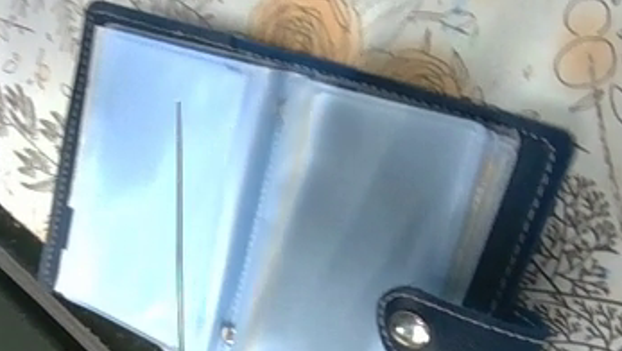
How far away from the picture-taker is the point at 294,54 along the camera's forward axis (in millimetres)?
228

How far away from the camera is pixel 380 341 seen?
194 mm

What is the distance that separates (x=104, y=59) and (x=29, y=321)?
0.127 meters

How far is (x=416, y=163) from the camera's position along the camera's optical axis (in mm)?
201

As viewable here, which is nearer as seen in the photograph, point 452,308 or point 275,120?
point 452,308

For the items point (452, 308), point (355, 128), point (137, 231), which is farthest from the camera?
point (137, 231)

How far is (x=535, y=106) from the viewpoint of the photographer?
0.647 ft

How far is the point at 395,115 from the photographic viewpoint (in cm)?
20.4

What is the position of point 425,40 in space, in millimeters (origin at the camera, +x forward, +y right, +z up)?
(213, 28, 34)

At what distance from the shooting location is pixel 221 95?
0.765 feet

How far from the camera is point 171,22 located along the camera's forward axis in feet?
0.790

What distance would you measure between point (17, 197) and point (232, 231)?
0.127 metres

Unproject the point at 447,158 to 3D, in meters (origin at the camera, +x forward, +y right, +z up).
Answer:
(0.197, 0.032, 0.004)

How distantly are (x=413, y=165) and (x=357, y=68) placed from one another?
0.037 meters

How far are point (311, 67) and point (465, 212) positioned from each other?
62mm

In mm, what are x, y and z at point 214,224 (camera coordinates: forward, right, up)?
(237, -30, -15)

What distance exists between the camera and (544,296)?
0.640ft

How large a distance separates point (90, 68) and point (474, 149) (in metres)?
0.129

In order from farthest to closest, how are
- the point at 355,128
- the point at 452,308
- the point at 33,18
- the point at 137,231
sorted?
the point at 33,18 → the point at 137,231 → the point at 355,128 → the point at 452,308

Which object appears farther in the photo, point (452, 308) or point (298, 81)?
point (298, 81)

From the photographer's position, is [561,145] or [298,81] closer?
[561,145]

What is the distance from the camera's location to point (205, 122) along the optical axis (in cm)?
23.6

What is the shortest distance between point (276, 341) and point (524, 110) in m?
0.092
